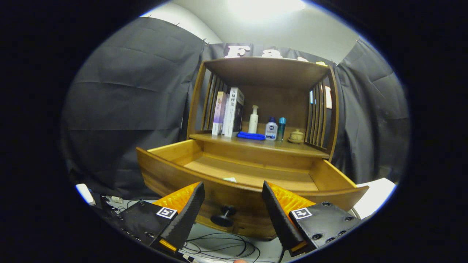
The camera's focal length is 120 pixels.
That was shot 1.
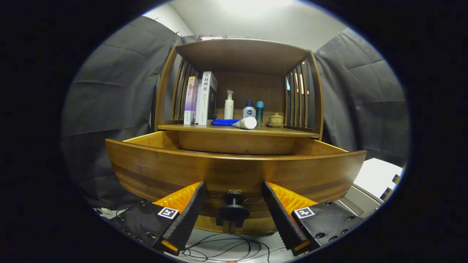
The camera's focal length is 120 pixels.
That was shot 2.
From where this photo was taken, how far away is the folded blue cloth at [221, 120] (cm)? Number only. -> 50.8
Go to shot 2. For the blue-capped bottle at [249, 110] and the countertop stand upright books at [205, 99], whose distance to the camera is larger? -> blue-capped bottle
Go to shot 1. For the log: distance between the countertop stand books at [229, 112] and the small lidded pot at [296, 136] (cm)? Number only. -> 37.4
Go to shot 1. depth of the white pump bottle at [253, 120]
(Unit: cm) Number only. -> 62.2
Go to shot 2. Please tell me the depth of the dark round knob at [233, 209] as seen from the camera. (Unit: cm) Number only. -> 10.6
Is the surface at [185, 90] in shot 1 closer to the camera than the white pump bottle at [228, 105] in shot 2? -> No.
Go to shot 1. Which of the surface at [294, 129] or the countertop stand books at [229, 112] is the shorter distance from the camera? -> countertop stand books at [229, 112]
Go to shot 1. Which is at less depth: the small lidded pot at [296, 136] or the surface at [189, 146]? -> surface at [189, 146]
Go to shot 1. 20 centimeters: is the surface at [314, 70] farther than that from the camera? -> Yes.
